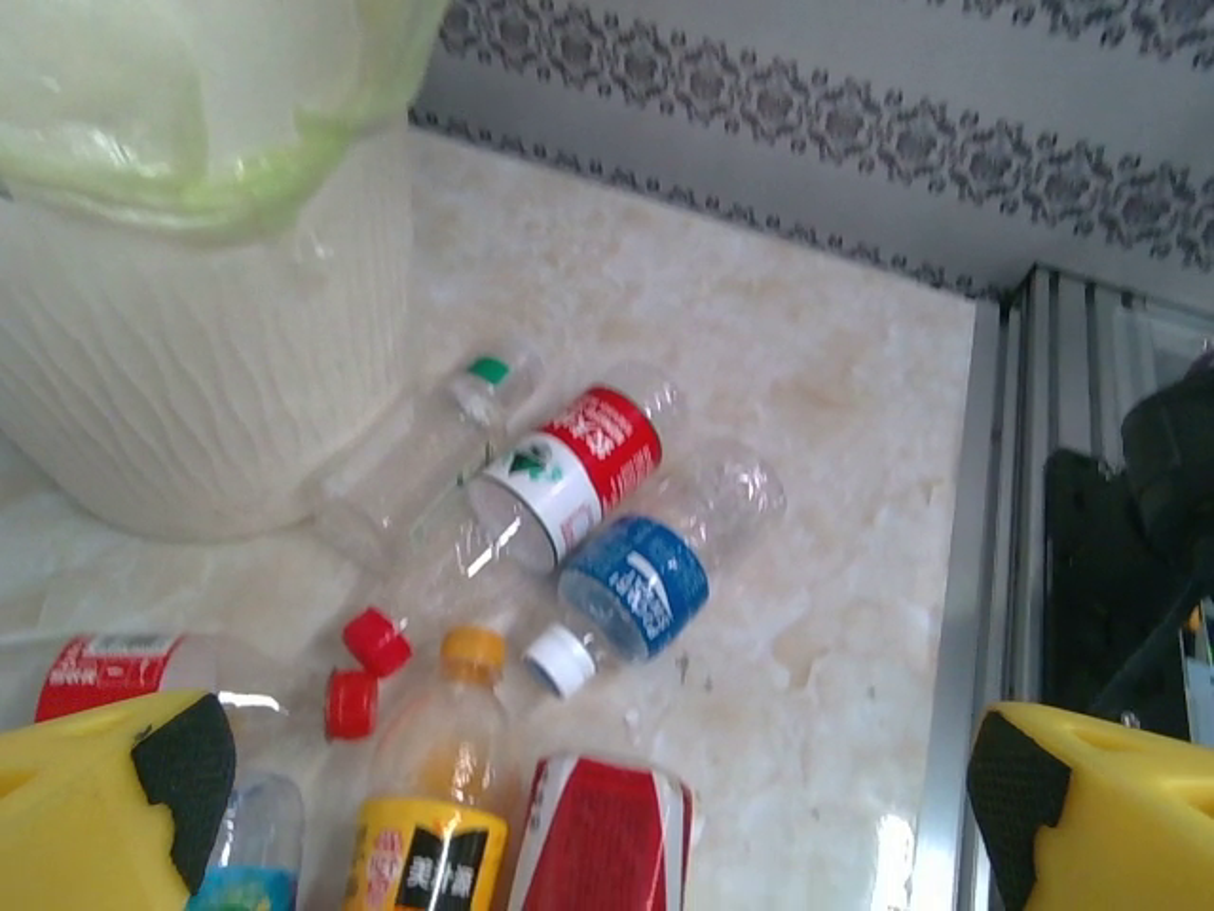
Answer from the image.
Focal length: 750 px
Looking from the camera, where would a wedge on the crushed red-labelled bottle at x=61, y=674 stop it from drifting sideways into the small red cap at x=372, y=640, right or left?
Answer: Right
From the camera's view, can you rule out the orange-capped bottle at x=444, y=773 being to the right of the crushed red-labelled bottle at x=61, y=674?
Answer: No
